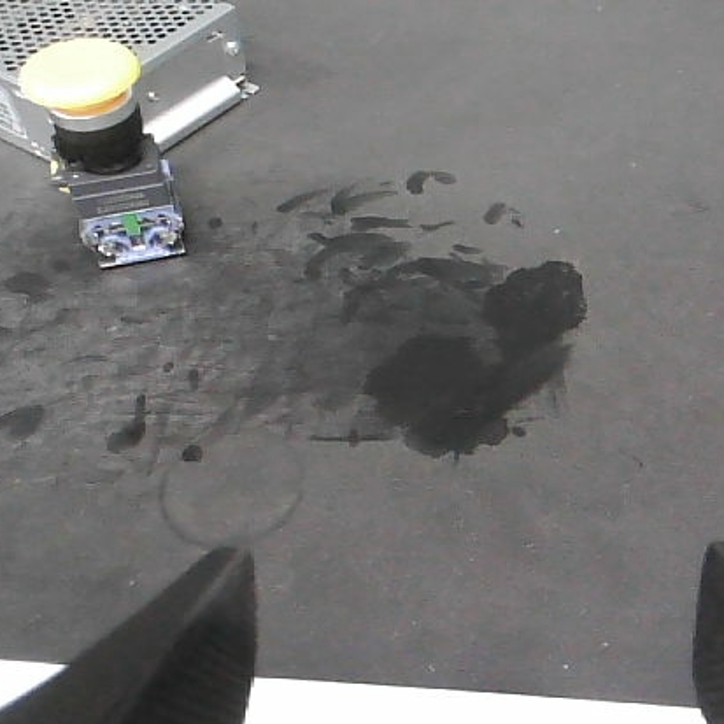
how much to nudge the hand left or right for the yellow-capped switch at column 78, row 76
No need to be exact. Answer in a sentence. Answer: The lateral shift required before the jaws line up with the yellow-capped switch at column 78, row 76 is 13 cm to the left.
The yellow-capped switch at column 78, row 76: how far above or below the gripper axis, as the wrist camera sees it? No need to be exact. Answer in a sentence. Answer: To bring the jaws onto the yellow-capped switch at column 78, row 76 vertically in the wrist view, the gripper should travel 6 cm up.
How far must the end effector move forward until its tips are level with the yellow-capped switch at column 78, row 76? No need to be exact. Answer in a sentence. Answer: The fingertips would draw even with the yellow-capped switch at column 78, row 76 after a forward move of 21 cm.
